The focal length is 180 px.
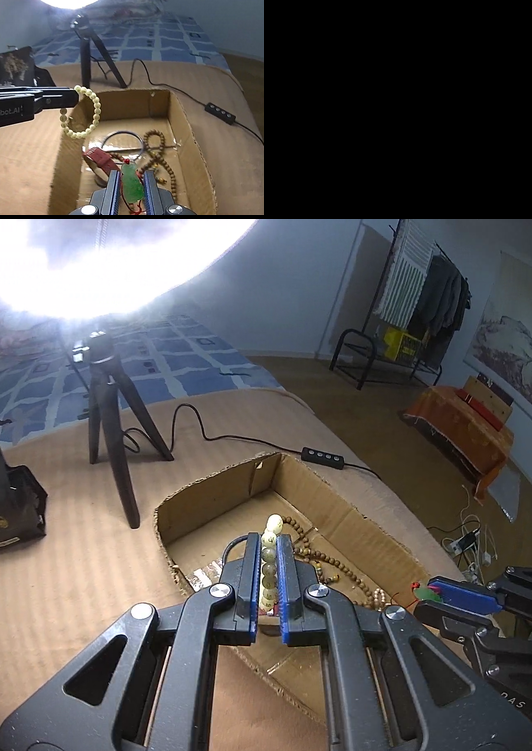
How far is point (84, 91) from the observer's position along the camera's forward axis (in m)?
0.18

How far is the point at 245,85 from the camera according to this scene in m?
1.06

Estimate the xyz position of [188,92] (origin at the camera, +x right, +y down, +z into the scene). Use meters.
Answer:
(0.135, -0.038, 0.411)

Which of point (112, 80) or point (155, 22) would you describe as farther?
point (155, 22)

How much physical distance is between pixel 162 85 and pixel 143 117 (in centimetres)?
13.2

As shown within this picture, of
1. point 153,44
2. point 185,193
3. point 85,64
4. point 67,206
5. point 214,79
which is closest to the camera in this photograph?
point 67,206

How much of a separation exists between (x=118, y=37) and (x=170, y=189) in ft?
2.51

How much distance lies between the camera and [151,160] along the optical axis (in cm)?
25.9

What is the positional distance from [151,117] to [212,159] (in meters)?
0.14

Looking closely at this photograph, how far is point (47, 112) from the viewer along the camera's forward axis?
0.38 metres

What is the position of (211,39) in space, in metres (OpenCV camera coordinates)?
(0.721, -0.641, 1.439)

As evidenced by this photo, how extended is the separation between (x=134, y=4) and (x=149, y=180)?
1.08 m

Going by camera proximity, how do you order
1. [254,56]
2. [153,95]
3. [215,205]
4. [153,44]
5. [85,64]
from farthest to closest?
[254,56], [153,44], [85,64], [153,95], [215,205]

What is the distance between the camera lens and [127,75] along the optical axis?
485 mm

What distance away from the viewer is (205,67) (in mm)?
514

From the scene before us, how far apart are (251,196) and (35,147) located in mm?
388

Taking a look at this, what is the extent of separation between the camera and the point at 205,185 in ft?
0.58

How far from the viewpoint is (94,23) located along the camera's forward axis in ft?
3.44

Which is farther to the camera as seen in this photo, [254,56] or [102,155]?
[254,56]

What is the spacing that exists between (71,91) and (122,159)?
0.14m

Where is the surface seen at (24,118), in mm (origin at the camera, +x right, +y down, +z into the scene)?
(-72, 5, 105)

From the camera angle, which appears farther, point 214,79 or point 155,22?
point 155,22

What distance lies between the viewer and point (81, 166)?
0.851ft
